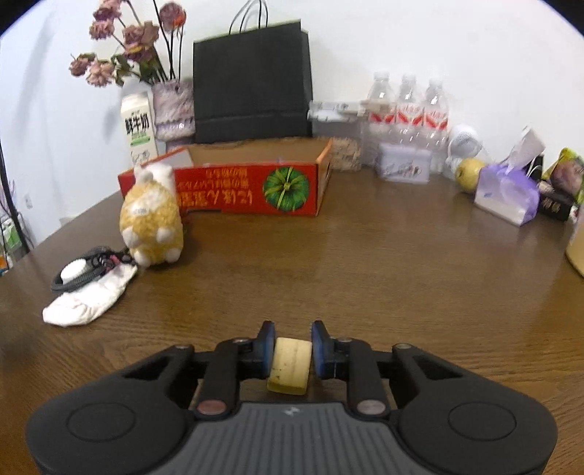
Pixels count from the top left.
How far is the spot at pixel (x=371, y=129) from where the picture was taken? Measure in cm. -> The z-distance from the camera to the spot at pixel (x=371, y=129) is 50.4 centimetres.
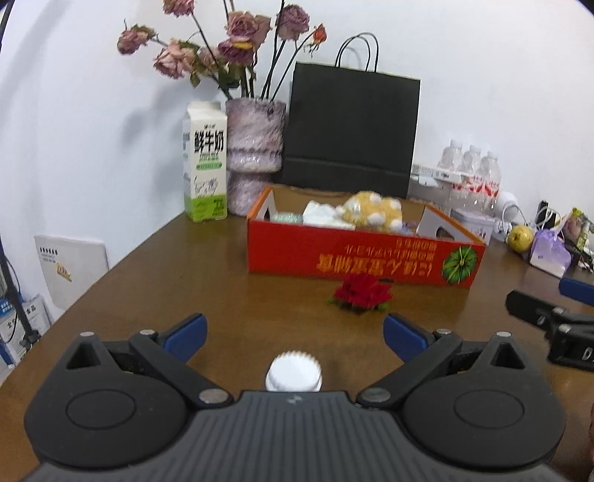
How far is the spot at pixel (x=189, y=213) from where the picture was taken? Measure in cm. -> The z-distance from the camera to the spot at pixel (x=189, y=213) is 52.5 centimetres.
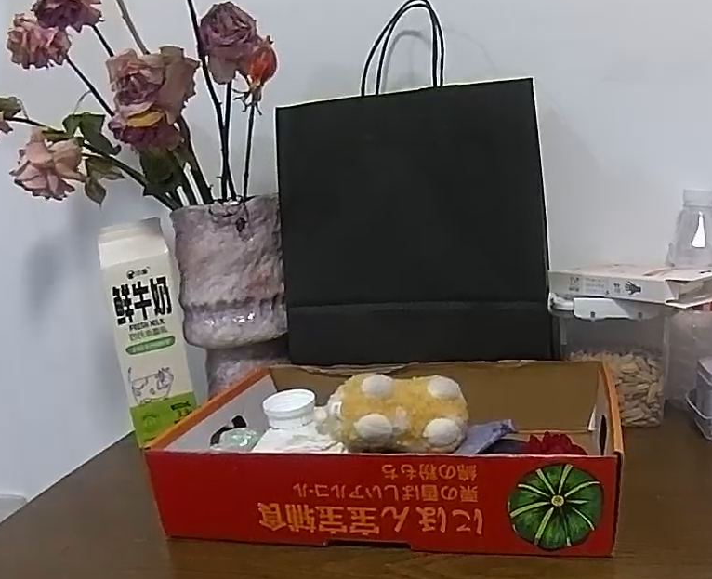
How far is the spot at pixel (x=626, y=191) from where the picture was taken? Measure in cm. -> The z-distance from the camera to the spot at pixel (x=626, y=191) is 67.5 centimetres.
